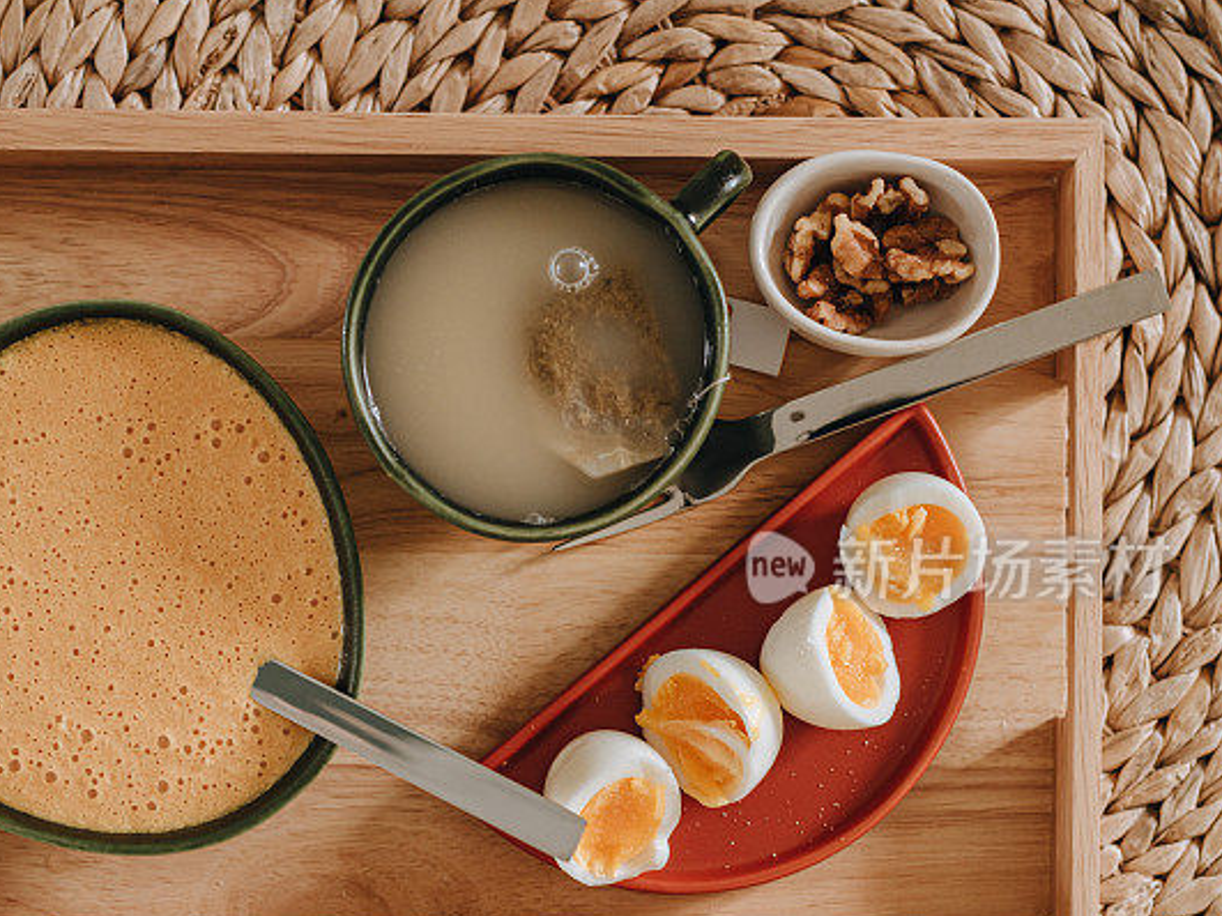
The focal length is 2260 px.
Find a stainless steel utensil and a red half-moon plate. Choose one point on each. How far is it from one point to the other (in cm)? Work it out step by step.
Stainless steel utensil: at (894, 392), depth ≈ 72.2 cm
Red half-moon plate: at (811, 758), depth ≈ 74.9 cm
Offset across the image ≈ 12.1 cm
Depth offset = 74.9 - 72.2 = 2.7 cm
Distance = √(offset across the image² + depth offset²) = √(12.1² + 2.7²) = 12.4 cm
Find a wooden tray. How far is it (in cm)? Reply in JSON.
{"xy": [433, 588], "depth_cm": 75.1}
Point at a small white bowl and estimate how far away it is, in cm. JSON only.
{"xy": [900, 318], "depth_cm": 75.0}
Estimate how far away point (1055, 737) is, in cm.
75.5
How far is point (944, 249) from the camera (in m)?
0.733
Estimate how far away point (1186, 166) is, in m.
0.807
